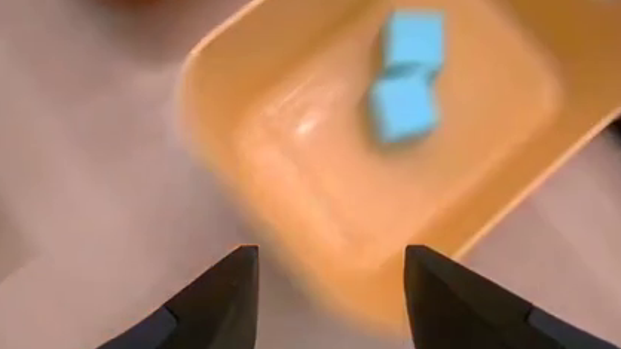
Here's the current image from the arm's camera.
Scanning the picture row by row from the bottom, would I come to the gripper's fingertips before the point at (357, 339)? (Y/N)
N.
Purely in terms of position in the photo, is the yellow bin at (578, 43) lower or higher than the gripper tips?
The yellow bin at (578, 43) is higher in the photo.
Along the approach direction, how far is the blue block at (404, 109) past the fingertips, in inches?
5.6 in from the fingertips.
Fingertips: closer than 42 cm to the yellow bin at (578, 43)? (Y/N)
Y
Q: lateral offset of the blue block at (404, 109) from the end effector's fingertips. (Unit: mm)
Should be 48 mm right.
